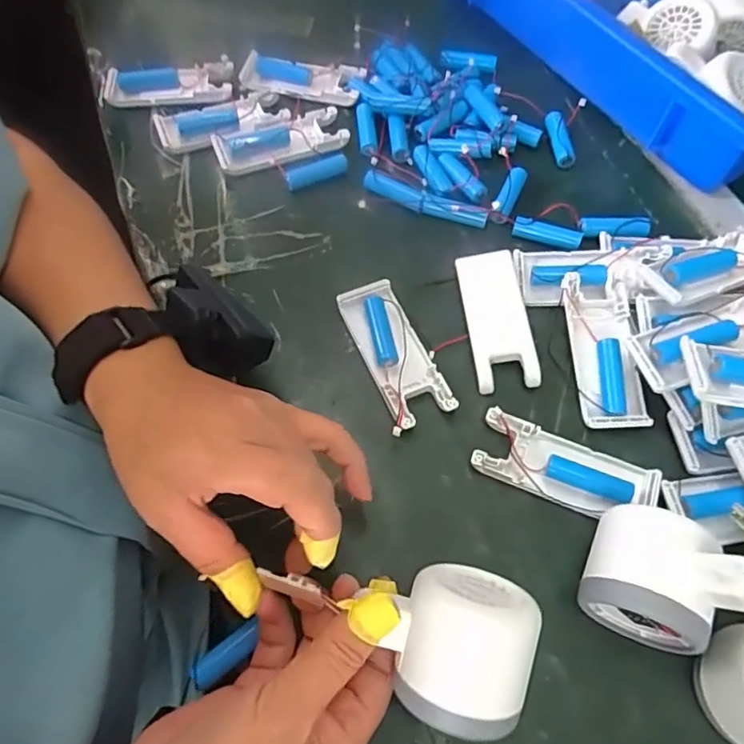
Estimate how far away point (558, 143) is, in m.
0.463
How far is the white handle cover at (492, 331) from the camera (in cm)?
38.2
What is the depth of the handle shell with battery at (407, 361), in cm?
37.7
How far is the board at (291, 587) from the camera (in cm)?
25.5
